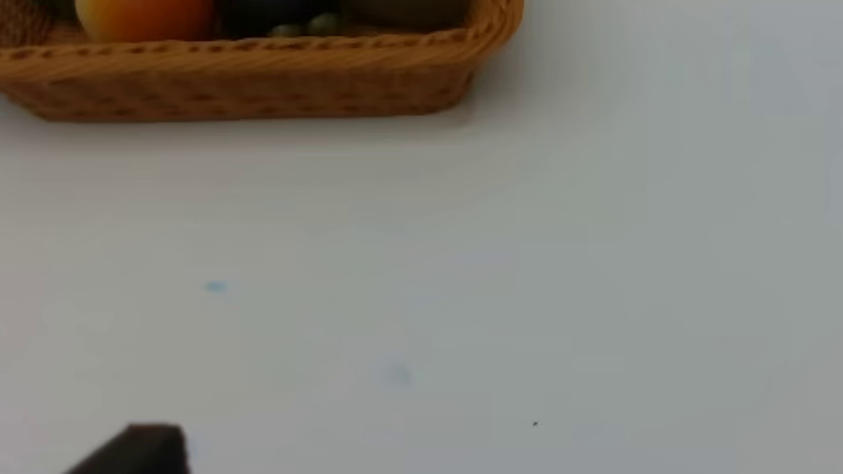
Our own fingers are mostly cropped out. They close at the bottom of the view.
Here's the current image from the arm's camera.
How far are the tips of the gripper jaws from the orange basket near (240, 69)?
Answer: About 40.2 centimeters.
